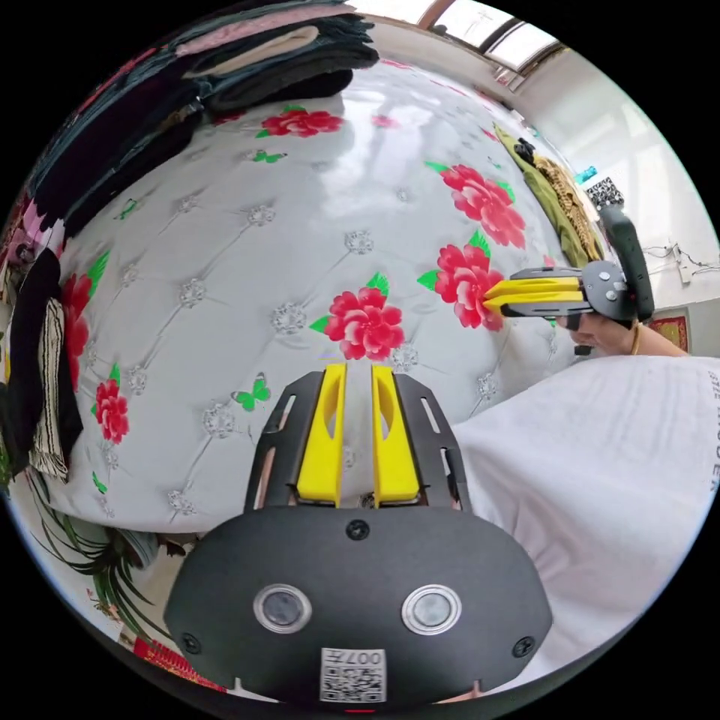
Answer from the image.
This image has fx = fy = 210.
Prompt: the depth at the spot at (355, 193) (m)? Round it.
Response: About 0.19 metres

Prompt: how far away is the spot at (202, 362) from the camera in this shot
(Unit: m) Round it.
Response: About 0.15 metres

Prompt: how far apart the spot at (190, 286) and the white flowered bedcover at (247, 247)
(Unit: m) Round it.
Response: About 0.06 metres

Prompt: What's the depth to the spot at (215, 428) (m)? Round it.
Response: About 0.14 metres

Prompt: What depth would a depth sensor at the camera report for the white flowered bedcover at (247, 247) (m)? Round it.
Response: About 0.16 metres

